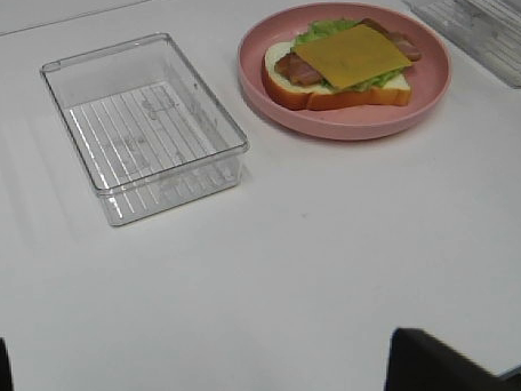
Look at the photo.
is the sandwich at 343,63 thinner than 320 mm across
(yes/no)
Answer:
Yes
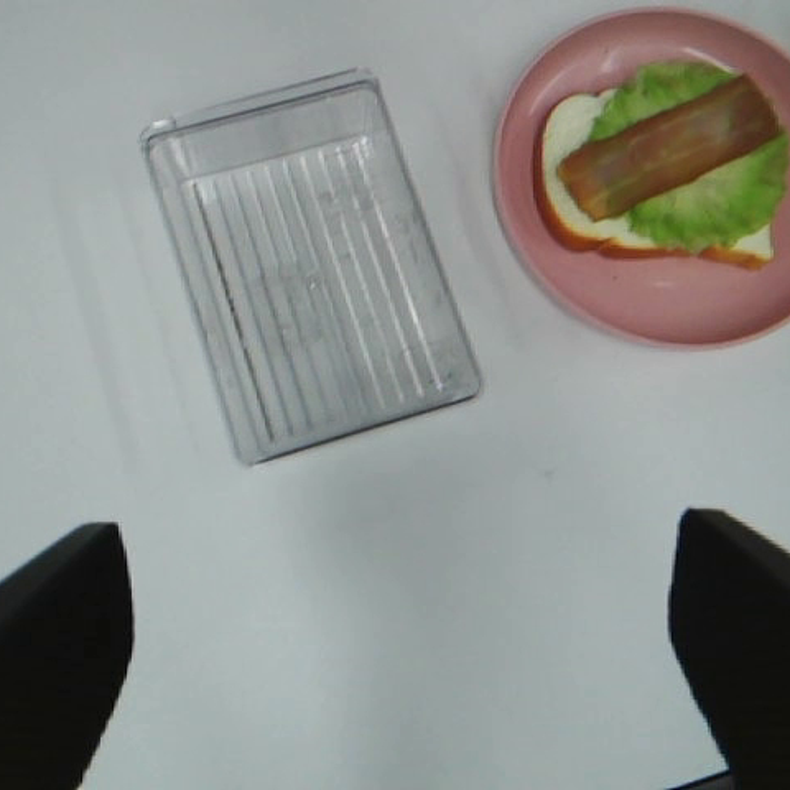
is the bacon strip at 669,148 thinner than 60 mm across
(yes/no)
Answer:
Yes
